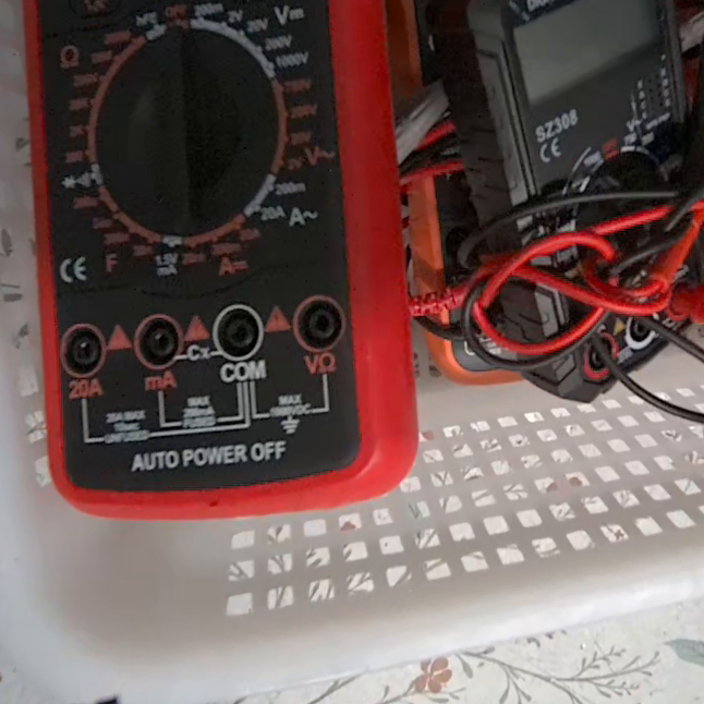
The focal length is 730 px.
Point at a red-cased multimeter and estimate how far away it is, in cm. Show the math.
Pixel: (223, 308)
Opposite edges: (32, 107), (388, 82)
Size in pixels = sqrt((388 - 32)**2 + (107 - 82)**2) = 357 px
Physical size ~ 8.4 cm
Distance from the camera = focal length * physical size / size in pixels = 730 * 8.4 / 357 = 17.2 cm
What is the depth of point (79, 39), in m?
0.17
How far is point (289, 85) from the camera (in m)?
0.16
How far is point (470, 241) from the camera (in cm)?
20.8
